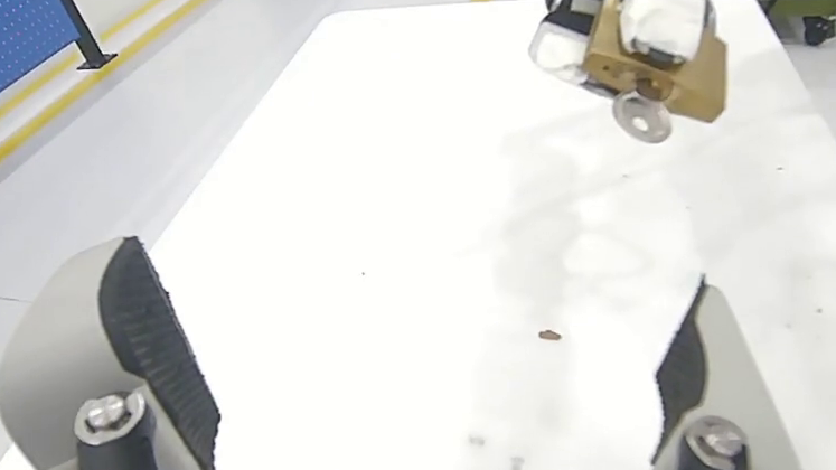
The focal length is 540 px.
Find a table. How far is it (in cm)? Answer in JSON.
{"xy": [383, 132], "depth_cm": 55.6}
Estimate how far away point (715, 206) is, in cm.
42.3
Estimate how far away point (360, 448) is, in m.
0.32
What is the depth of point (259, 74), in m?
2.13
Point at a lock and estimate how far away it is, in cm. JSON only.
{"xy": [702, 82], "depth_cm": 15.9}
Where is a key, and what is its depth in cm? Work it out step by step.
Position in the image: (641, 119)
Endpoints: (613, 103), (670, 133)
Size in pixels = √((670 - 613)² + (133 - 103)²) = 64 px
Real size ≈ 1.9 cm
Depth = focal length × real size / size in pixels = 540 × 1.9 / 64 = 16.0 cm
